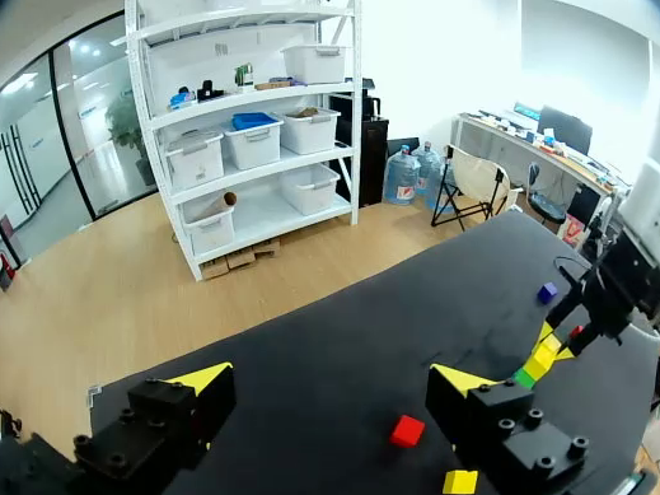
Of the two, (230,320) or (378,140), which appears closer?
(230,320)

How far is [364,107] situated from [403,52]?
77.1 cm

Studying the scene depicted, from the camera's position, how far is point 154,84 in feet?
3.572

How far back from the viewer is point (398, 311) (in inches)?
16.48

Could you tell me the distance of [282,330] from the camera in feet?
1.282

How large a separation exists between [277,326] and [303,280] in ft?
3.540

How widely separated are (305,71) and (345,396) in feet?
4.519

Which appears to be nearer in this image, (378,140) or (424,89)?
(378,140)

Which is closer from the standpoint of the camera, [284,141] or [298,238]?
[284,141]

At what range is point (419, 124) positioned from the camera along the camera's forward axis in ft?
7.252

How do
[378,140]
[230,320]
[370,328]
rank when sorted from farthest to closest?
[378,140], [230,320], [370,328]

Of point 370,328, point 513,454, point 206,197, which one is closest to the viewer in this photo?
point 513,454

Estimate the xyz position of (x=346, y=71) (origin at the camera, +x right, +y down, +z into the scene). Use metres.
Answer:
(0.117, -1.272, 1.629)

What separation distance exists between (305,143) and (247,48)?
0.761 m

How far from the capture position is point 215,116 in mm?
1385

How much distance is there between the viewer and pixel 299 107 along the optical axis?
1.646m

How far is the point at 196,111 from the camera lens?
1013 millimetres

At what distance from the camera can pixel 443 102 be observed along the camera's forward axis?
215.2 cm

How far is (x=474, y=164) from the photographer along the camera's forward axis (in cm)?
138.4

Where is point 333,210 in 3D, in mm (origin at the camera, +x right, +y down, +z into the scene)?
(25, -244, 1758)

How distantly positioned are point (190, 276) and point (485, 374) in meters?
1.611

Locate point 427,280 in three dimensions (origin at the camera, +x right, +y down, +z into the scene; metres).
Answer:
(0.182, 0.059, 0.471)

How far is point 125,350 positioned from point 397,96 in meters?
2.643
